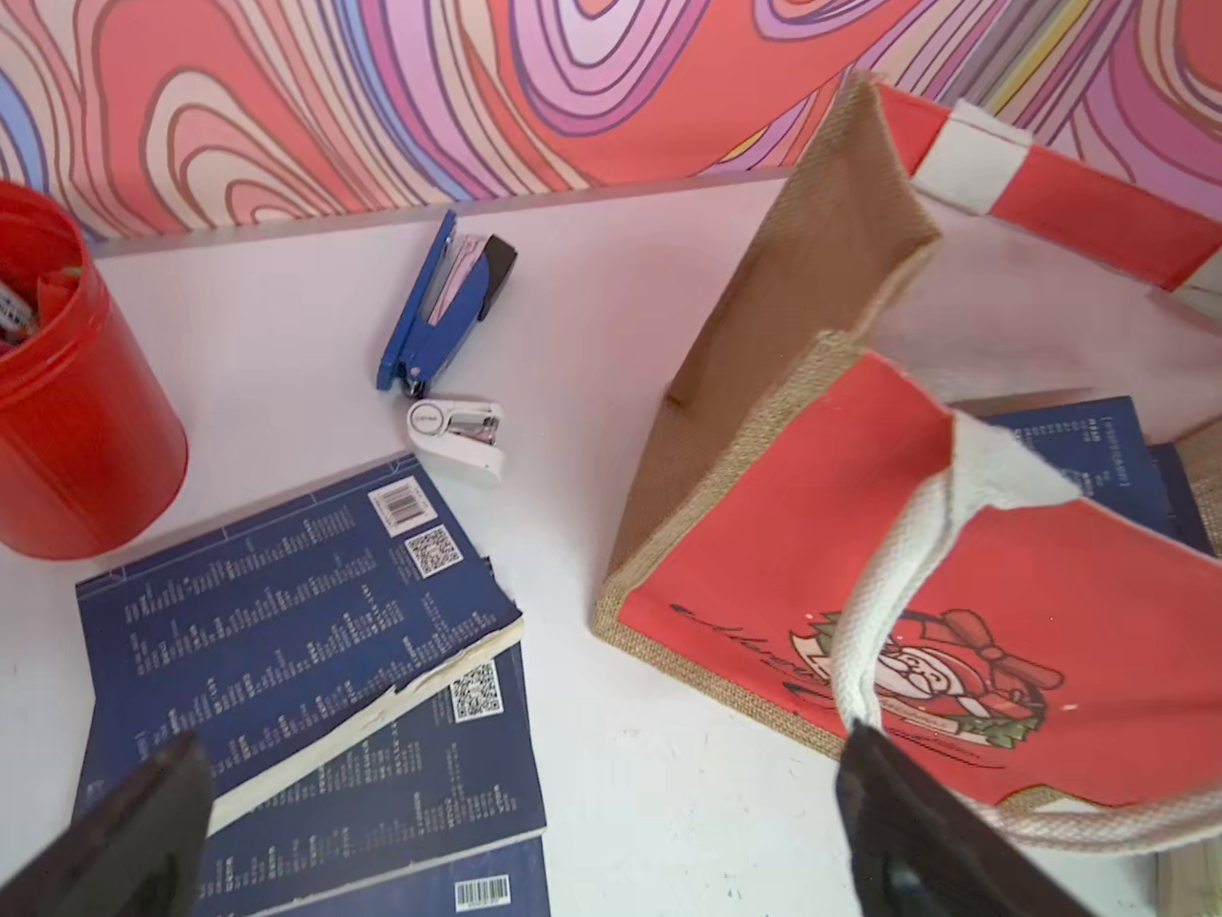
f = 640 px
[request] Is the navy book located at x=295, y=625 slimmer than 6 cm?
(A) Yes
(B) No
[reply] B
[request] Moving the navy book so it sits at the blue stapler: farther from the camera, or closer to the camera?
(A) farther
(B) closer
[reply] A
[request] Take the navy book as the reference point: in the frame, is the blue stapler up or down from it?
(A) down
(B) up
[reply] B
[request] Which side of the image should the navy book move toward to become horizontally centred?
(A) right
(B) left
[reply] A
